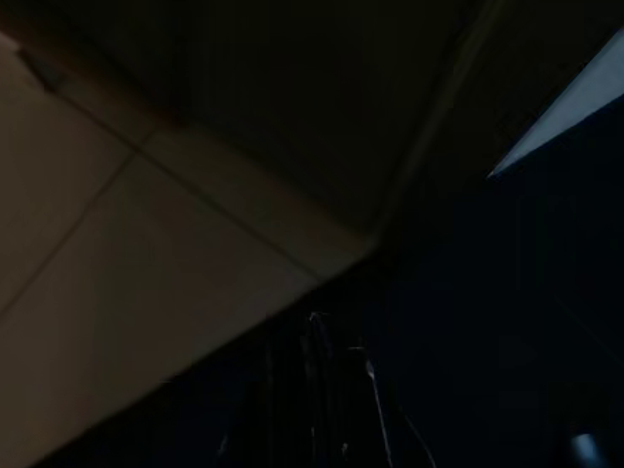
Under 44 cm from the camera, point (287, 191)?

no

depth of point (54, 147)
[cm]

Depth: 78.2 cm.

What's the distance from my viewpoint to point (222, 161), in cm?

About 77.5 cm.

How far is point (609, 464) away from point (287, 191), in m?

Looks like 0.496 m.

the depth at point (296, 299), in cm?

71.8 cm from the camera.

